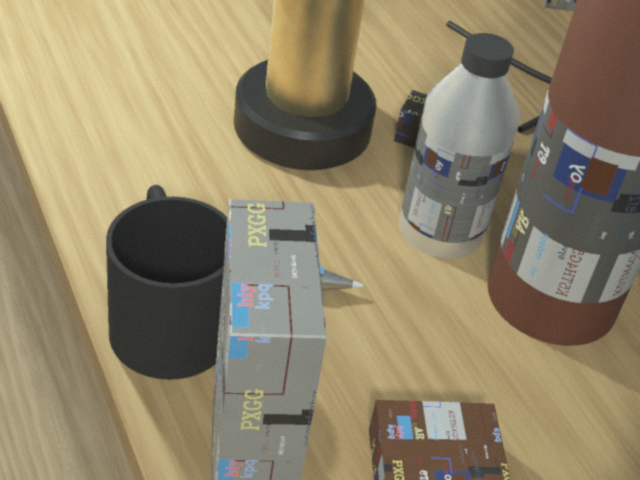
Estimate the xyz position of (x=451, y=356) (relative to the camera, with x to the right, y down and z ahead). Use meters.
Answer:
(0.082, 0.073, 0.659)

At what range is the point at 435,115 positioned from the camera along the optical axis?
0.661 meters

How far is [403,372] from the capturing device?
64.5 cm

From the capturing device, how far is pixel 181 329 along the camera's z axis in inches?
23.30

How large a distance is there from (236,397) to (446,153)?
271 mm

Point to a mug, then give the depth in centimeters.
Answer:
[165,312], 58.1 centimeters

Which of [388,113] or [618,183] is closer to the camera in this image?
[618,183]

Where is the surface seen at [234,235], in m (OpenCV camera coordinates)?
(-0.038, -0.002, 0.469)

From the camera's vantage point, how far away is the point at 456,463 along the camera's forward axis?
1.854 ft

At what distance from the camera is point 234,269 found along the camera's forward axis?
0.453m

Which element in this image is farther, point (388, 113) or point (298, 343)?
point (388, 113)

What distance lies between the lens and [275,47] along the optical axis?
744mm

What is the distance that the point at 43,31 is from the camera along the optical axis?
2.842 feet

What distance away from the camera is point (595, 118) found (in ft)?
1.860

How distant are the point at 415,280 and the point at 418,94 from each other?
173mm

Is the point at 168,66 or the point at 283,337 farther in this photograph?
the point at 168,66

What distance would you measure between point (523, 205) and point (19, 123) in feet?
1.231

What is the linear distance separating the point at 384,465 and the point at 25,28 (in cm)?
50.6
